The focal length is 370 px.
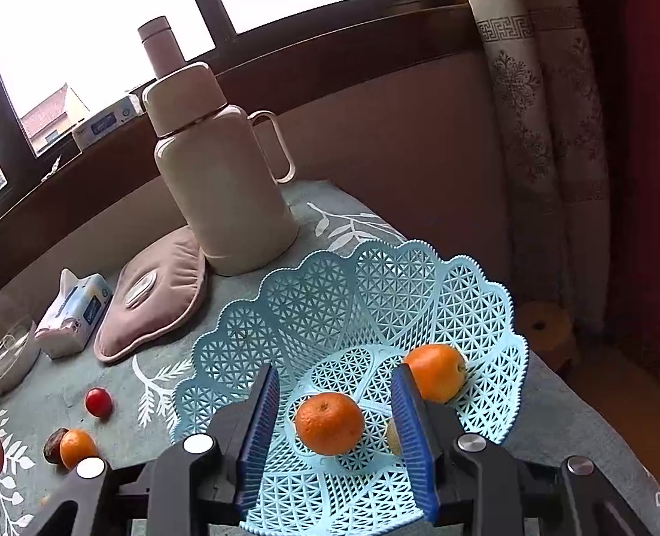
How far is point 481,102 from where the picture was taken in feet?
2.450

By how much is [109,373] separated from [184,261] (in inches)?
6.51

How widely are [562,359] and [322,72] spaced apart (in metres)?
0.924

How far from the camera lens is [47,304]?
1.935 ft

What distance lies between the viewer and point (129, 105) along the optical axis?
52.2cm

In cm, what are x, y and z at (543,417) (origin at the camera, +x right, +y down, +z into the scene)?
(12.3, 8.5, 17.3)

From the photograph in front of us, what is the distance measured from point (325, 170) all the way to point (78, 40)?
2.047 ft

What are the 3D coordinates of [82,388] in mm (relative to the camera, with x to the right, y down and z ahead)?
(-289, 137, 341)

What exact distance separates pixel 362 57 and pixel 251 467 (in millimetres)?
715

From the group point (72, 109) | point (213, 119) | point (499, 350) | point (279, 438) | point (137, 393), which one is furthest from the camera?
point (72, 109)

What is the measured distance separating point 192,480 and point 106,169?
2.121ft

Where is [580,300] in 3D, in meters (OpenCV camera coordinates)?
(0.694, 0.083, 0.849)

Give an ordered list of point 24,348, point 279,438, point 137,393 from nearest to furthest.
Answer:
1. point 279,438
2. point 137,393
3. point 24,348

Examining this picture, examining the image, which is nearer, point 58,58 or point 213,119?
point 213,119

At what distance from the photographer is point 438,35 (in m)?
0.645

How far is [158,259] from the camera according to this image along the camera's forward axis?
0.433 m

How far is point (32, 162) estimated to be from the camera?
587mm

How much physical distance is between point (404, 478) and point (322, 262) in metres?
0.175

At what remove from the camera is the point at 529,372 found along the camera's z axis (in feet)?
0.673

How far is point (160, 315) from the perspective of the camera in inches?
14.33

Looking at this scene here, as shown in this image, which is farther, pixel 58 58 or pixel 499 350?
pixel 58 58

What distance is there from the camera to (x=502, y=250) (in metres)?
0.958

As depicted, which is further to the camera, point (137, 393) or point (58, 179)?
point (58, 179)
